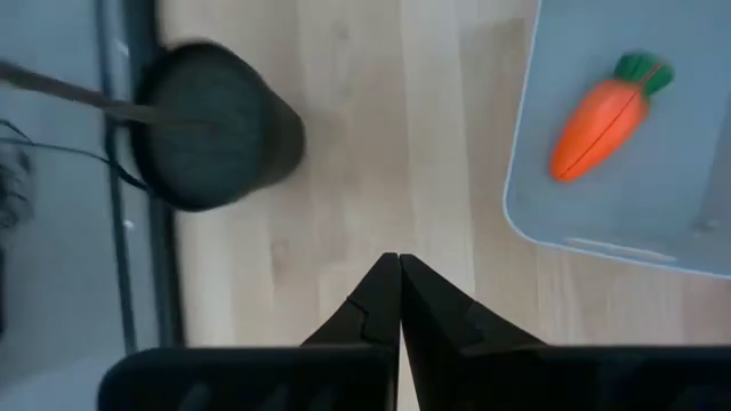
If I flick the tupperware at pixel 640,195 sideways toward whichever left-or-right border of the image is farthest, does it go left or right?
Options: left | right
left
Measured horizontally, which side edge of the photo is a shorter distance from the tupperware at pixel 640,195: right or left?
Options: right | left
right
